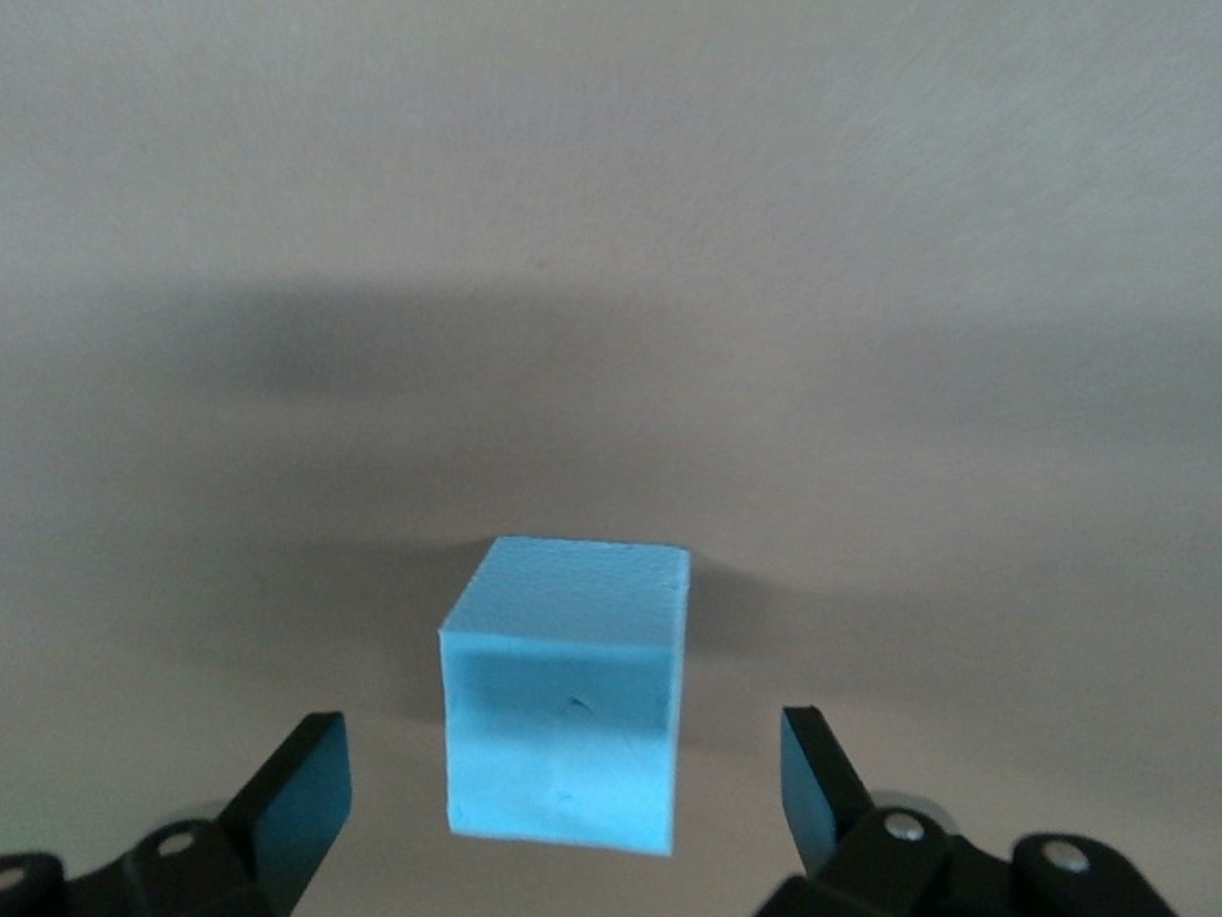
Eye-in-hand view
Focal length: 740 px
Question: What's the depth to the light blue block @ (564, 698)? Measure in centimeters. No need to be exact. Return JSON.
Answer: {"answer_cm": 17}

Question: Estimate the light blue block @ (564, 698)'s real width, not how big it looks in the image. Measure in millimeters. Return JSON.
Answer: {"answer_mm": 55}

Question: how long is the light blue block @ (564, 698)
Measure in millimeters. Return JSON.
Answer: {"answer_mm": 79}

